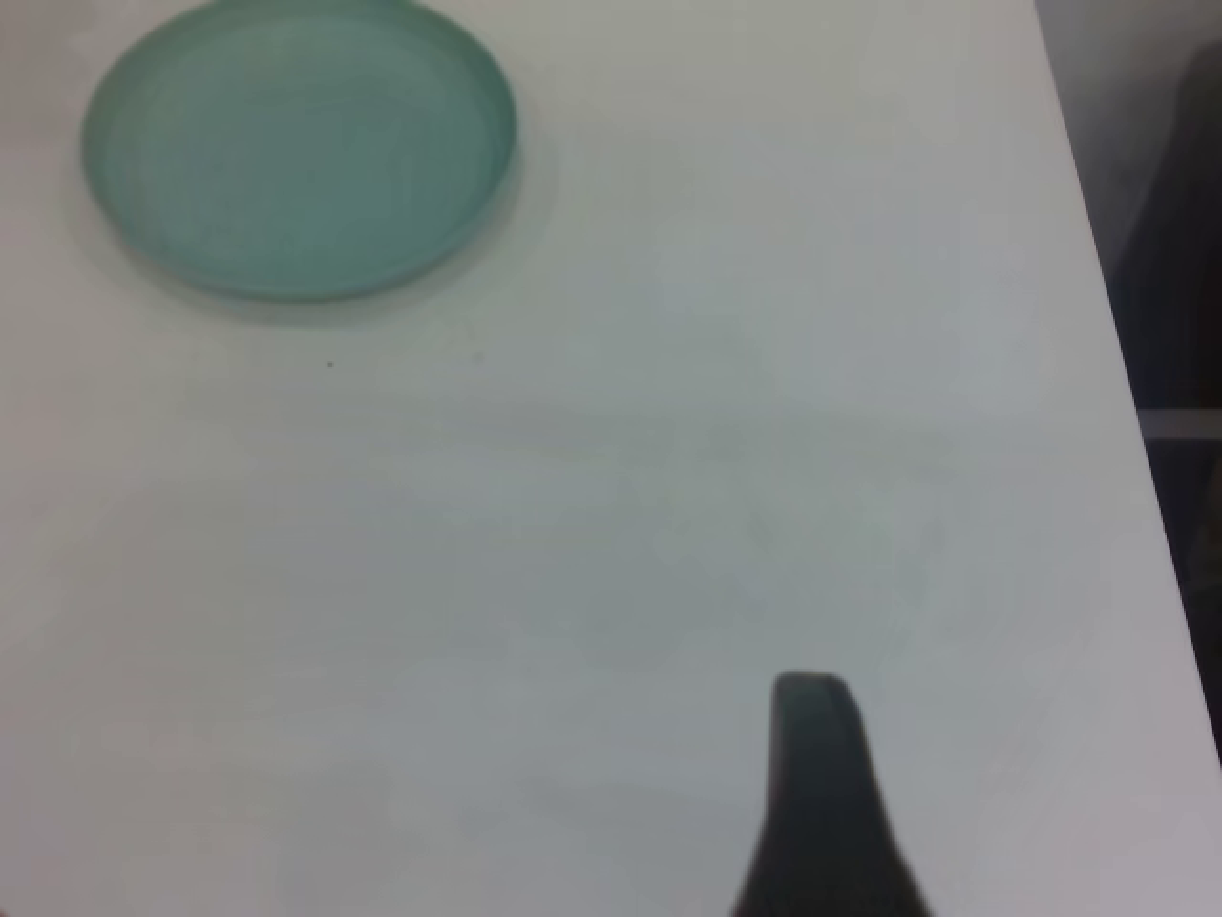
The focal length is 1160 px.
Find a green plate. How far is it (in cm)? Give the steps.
Pixel: (287, 148)
Opposite edges: (83, 149), (512, 149)
Span in the image = 512 - 83 = 429 px
Real span ≈ 20.4 cm
Depth = focal length × real span / span in the image = 1160 × 20.4 / 429 = 55.2 cm
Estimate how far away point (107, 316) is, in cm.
52.3
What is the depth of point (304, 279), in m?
0.536
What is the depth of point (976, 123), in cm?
61.9
